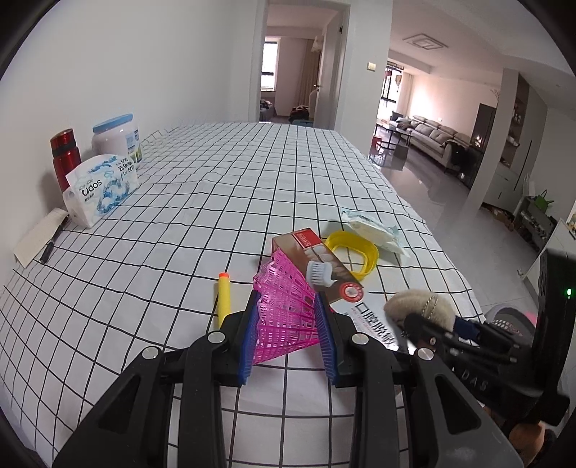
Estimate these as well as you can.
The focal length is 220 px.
### What's the camera's distance to the tissue pack seen at (103, 187), in centimetres?
approx. 29.0cm

### So how far away from us is the bench seen at (216, 187) in this picture, in centimetres?
approx. 40.4cm

### Measure the yellow foam dart seen at (224, 297) to the bench seen at (216, 187), straight line. Use centimetres.
approx. 26.0cm

### For this image, determine the depth of the yellow foam dart seen at (224, 297). Use centimetres.
approx. 21.4cm

### Are the camera and the pink plastic shuttlecock seen at (284, 306) separated by more than 20cm? Answer yes or no.
no

### If you measured from the camera, how much farther would the spot at (145, 131) be than the toothpaste box seen at (317, 263), in centimetres?
approx. 44.6cm

### What distance separates the white wipes packet seen at (374, 230) from the camera, in centimetres?
approx. 28.6cm

